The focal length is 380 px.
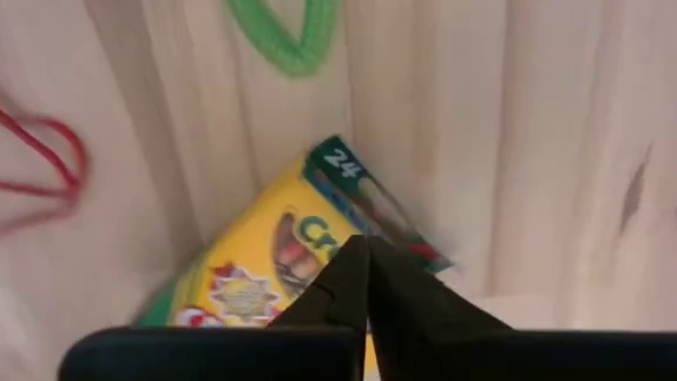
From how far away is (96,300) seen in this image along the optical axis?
0.163 m

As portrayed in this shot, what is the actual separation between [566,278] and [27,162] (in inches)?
8.43

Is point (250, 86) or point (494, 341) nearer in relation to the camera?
point (494, 341)

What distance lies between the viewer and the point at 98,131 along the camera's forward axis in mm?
135

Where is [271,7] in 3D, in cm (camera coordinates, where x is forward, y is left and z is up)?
(11.9, 2.1, 5.8)

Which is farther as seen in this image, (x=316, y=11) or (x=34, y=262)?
(x=34, y=262)

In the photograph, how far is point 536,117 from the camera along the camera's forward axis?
0.131 metres

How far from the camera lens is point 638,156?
0.135 meters

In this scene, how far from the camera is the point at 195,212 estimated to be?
0.147 m

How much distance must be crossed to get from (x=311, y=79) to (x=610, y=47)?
0.097m

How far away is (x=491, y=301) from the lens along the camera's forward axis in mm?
160

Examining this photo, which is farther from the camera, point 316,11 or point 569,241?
point 569,241

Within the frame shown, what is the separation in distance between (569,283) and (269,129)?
0.134 meters

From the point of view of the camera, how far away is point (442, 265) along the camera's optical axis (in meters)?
0.152

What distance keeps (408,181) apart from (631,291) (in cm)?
10.6

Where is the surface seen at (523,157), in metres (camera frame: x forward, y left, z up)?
(0.136, -0.066, 0.012)

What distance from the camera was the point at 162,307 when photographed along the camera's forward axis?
0.147 meters

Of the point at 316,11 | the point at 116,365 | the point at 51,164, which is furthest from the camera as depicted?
the point at 51,164

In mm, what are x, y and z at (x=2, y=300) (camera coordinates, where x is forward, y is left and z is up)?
(164, 146, -48)

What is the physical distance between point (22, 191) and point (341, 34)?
13.4 centimetres

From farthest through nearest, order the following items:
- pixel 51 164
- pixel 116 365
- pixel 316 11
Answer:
pixel 51 164, pixel 316 11, pixel 116 365

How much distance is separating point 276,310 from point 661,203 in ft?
0.480

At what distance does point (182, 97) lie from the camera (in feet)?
0.427
